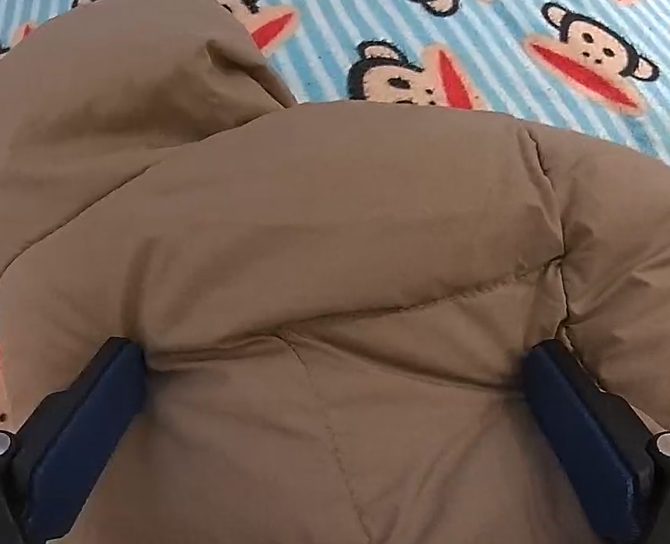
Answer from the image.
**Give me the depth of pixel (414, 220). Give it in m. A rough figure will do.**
Approx. 0.12 m

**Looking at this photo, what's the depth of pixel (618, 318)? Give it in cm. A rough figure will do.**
Approx. 12 cm

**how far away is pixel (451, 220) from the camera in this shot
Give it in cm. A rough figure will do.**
Approx. 12 cm

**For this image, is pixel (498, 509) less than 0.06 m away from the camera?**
No

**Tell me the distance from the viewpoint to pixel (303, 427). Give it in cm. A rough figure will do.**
Approx. 11 cm

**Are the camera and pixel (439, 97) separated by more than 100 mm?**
Yes

